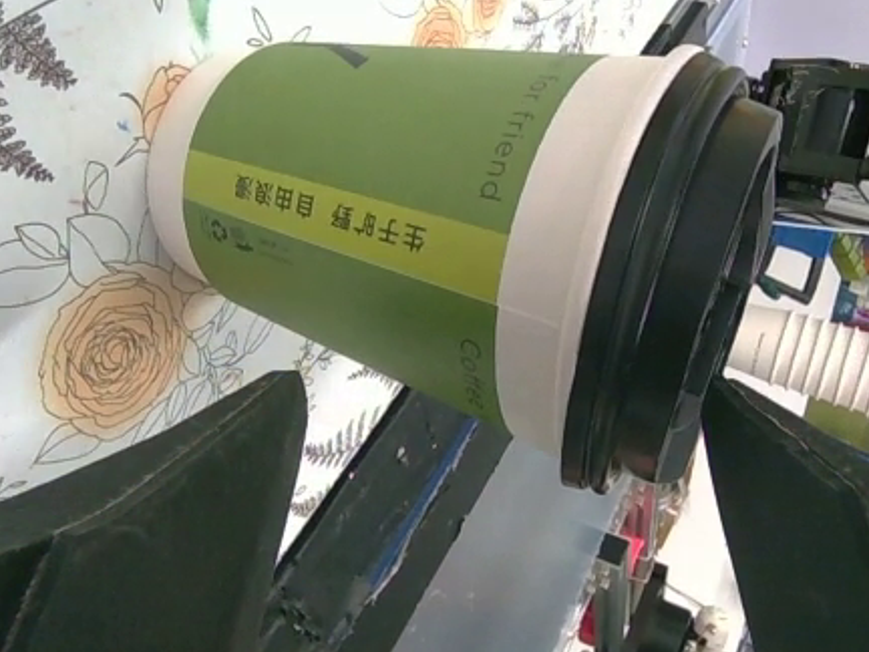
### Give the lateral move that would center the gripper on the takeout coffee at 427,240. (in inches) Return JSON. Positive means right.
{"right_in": -0.5}

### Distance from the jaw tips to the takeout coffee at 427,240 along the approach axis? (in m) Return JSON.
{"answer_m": 0.012}

